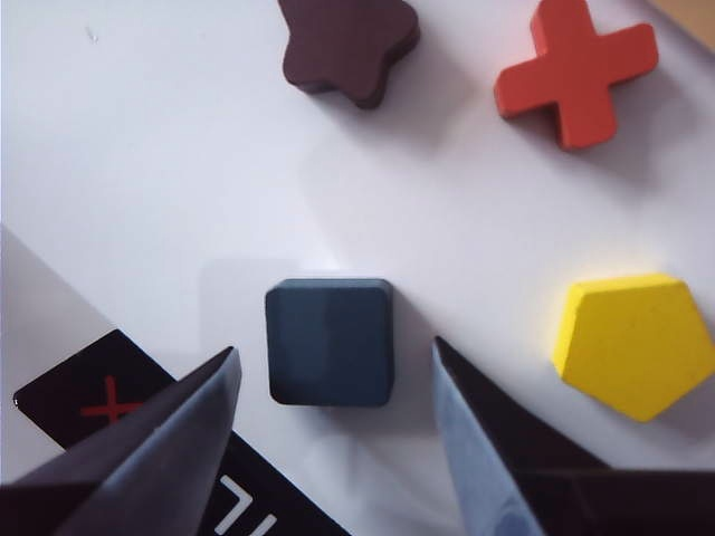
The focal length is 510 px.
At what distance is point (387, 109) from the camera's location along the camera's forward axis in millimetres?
132

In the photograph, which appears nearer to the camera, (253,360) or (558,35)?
(558,35)

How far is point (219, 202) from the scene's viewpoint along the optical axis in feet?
0.47

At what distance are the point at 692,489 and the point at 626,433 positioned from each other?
0.10 meters

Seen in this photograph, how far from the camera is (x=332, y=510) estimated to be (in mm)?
156

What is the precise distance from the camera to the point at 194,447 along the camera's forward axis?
89 mm

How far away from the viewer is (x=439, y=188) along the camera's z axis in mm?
134

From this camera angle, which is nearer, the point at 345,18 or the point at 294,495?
the point at 345,18

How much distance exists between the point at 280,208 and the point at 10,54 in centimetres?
9.2

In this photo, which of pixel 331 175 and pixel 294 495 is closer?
pixel 331 175

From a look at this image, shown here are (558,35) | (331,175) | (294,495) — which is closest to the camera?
(558,35)

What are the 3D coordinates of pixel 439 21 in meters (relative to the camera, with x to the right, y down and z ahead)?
(0.019, -0.060, 0.126)

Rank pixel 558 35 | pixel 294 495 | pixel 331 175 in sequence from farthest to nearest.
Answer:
pixel 294 495
pixel 331 175
pixel 558 35

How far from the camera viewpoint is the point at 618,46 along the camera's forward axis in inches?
4.34

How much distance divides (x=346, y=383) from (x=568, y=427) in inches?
2.47

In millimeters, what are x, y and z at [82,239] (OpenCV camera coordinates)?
(-84, -8, 153)

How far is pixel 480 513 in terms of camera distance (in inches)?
3.13

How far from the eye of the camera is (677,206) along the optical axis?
12.6 centimetres

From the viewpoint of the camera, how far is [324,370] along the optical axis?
13.2 cm

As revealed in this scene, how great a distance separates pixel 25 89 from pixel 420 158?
117 millimetres

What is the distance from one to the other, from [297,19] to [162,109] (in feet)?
0.16

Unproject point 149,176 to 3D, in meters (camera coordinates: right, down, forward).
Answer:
(-0.061, -0.026, 0.146)

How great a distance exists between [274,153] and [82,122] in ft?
0.19
